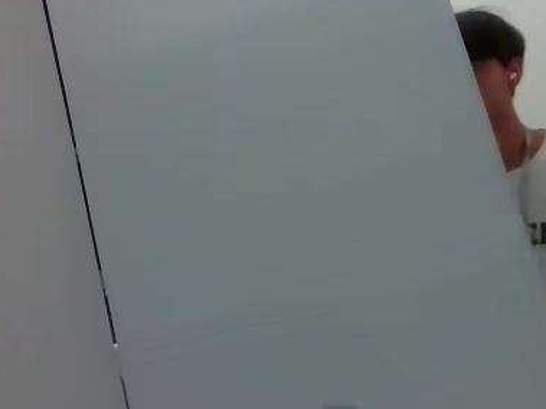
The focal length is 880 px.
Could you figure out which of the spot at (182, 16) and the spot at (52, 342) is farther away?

the spot at (182, 16)

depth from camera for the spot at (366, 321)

approx. 84.0 cm

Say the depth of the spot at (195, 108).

approx. 90.7 cm

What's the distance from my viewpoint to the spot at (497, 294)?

approx. 83.1 cm

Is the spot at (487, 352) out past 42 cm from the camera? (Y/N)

Y

